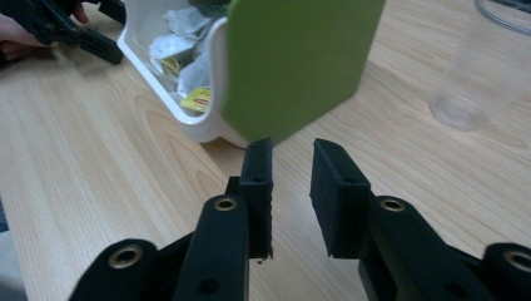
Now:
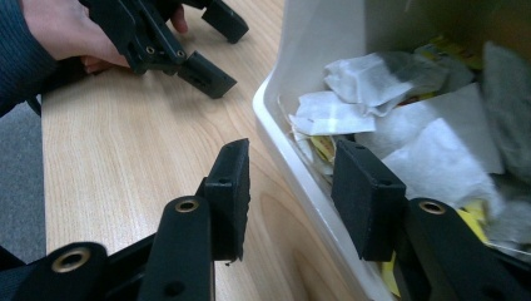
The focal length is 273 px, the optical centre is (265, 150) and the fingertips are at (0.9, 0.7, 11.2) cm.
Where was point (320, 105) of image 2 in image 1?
[164, 41]
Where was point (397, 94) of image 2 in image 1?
[203, 24]
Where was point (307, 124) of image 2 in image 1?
[158, 53]
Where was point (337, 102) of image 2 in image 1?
[175, 37]
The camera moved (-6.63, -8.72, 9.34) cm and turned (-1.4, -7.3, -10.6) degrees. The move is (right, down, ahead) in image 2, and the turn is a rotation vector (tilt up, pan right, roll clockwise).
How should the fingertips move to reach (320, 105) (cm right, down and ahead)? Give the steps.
In image 1: (164, 41)
Lens distortion: small
Corrected for the turn = (164, 41) rotated by (1.4, 7.3, 10.6) degrees = (222, 24)
Disparity in x = 222 - 320 = -98 px
Pixels from centre = 222 - 265 = -43 px
Depth = (focal length · move right - pixels from centre · move ahead) / disparity = (273 · (-6.63) - (-43) · 9.34) / (-98) = (-1809.99 - (-401.62)) / (-98) = -1408.37 / (-98) = 14.4 cm
Right of the camera = (x - centre x) · depth / focal length = (320 - 265) · 14.4 / 273 = 2.9 cm
Down from the camera = (y - centre y) · depth / focal length = (105 - 150) · 14.4 / 273 = -2.4 cm
From the fingertips = (right, down, depth) - fingertips = (2.9, -2.4, 14.4) - (0.9, 0.7, 11.2) = (2.0, -3.1, 3.2) cm
Between the fingers? no
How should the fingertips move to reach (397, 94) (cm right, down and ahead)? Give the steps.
In image 1: (203, 24)
Lens distortion: small
Corrected for the turn = (203, 24) rotated by (1.4, 7.3, 10.6) degrees = (263, 12)
Disparity in x = 263 - 397 = -134 px
Pixels from centre = 263 - 265 = -2 px
Depth = (focal length · move right - pixels from centre · move ahead) / disparity = (273 · (-6.63) - (-2) · 9.34) / (-134) = (-1809.99 - (-18.68)) / (-134) = -1791.31 / (-134) = 13.4 cm
Right of the camera = (x - centre x) · depth / focal length = (397 - 265) · 13.4 / 273 = 6.5 cm
Down from the camera = (y - centre y) · depth / focal length = (94 - 150) · 13.4 / 273 = -2.7 cm
From the fingertips = (right, down, depth) - fingertips = (6.5, -2.7, 13.4) - (0.9, 0.7, 11.2) = (5.6, -3.4, 2.2) cm
Between the fingers? no
